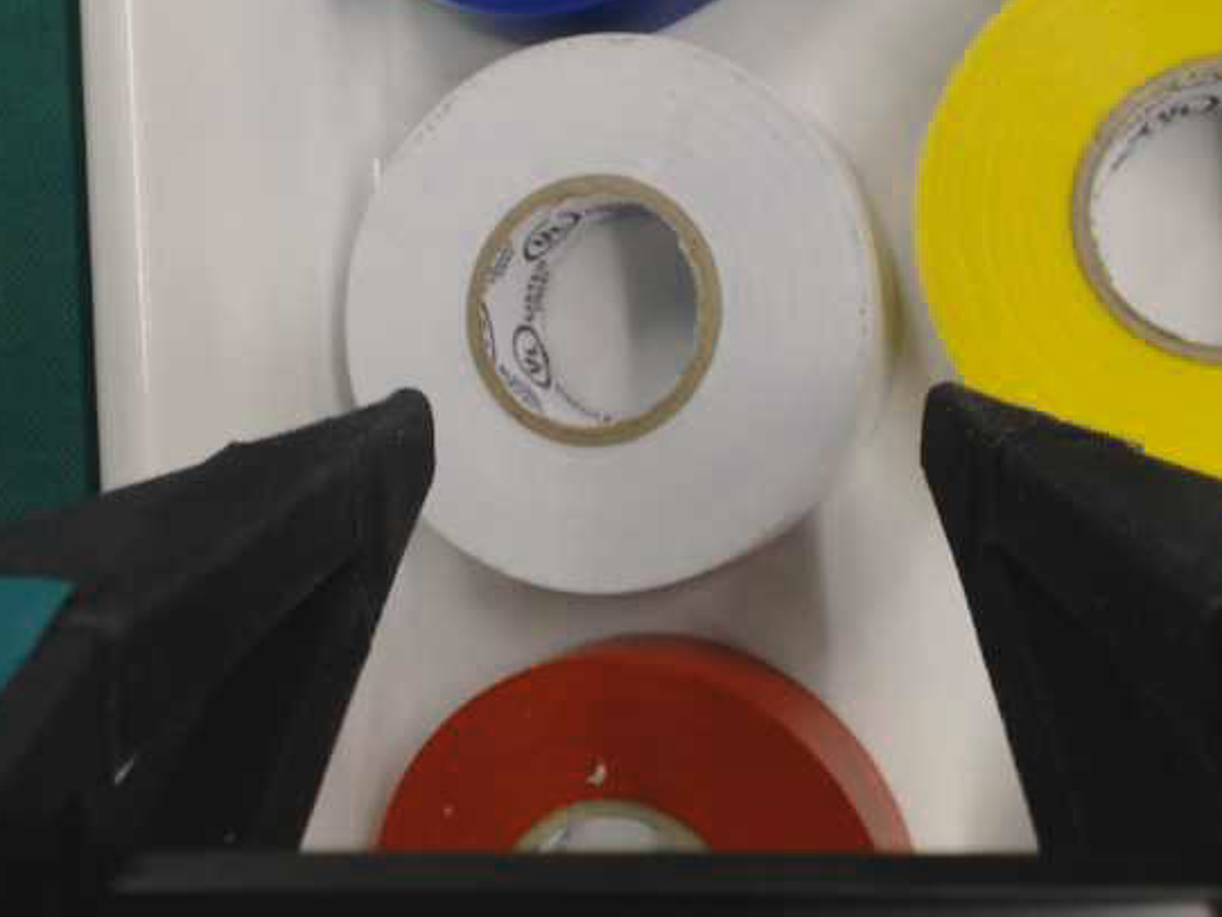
How far should the jaws open to grab the red roll near (687, 730)?
Around 2.2 centimetres
how long the red roll near (687, 730) is?
Around 5.9 centimetres
Length of the straight line joining the red roll near (687, 730) and the white roll near (647, 418)?
Around 4.1 centimetres
